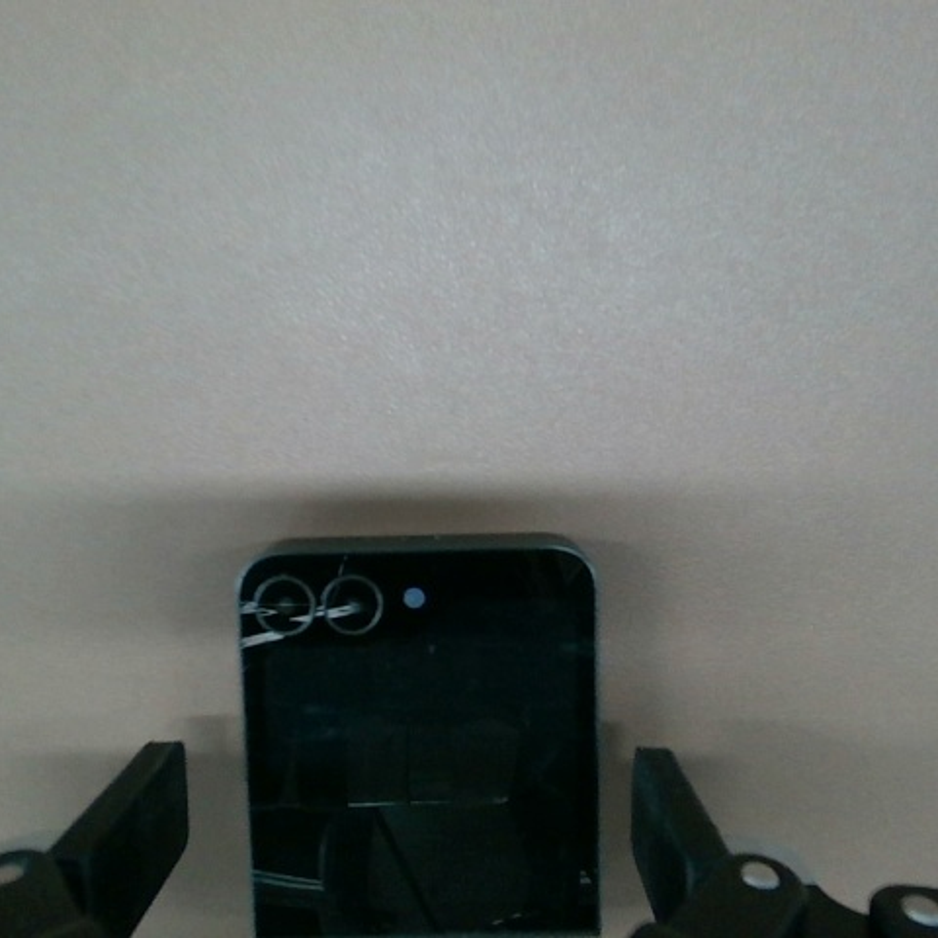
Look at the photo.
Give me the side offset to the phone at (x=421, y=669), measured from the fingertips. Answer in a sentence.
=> Measured left/right from the fingertips, the phone sits 0.003 m right.
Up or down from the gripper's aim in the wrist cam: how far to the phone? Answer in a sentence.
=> The vertical component of the phone's offset from the gripper axis, in the wrist image, is 0.027 m up.
